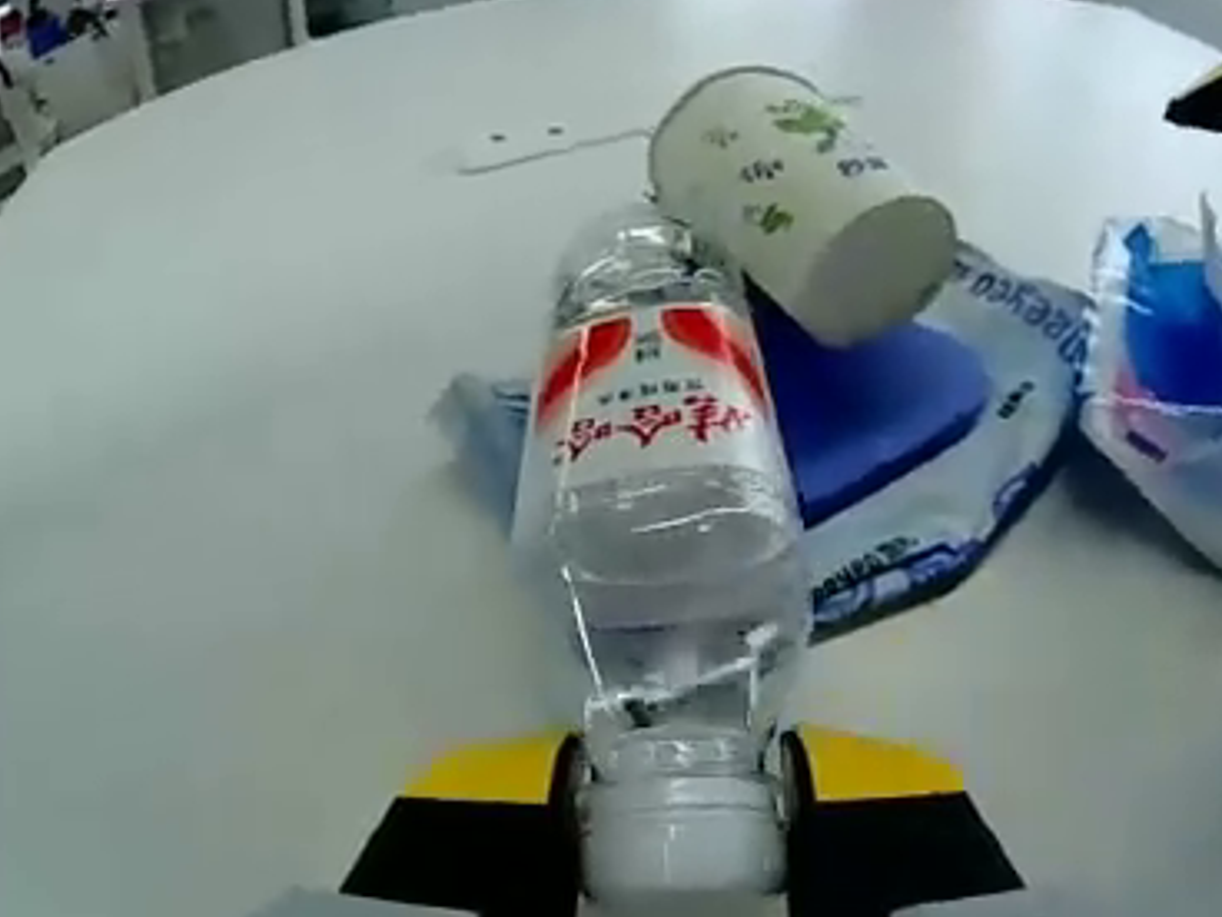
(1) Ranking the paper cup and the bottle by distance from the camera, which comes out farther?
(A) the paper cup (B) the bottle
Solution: (A) the paper cup
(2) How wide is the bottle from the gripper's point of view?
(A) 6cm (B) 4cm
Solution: (B) 4cm
